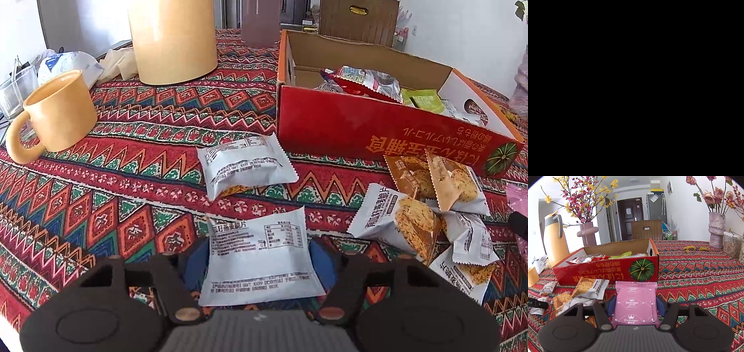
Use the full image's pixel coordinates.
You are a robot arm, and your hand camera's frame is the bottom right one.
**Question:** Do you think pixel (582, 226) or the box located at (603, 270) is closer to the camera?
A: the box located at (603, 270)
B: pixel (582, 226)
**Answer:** A

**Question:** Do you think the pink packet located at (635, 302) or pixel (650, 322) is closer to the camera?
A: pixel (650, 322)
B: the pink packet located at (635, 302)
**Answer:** A

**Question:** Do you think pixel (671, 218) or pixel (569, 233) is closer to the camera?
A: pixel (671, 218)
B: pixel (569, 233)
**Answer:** A

